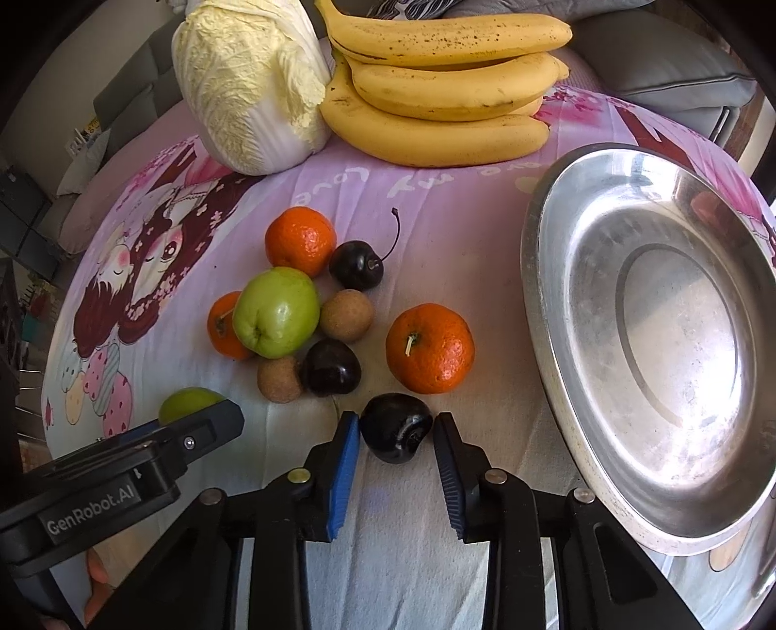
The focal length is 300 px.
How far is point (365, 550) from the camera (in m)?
0.106
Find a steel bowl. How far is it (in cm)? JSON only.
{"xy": [631, 385], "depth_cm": 10.8}
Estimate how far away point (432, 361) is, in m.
0.108
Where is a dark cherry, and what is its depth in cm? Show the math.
Pixel: (394, 423)
Edges: (374, 454), (412, 396)
Apparent span = sqrt((412 - 374)^2 + (454 - 396)^2) = 69 px
Physical span ≈ 2.7 cm
Depth = focal length * physical span / apparent span = 300 * 2.7 / 69 = 11.7 cm
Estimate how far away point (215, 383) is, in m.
0.150
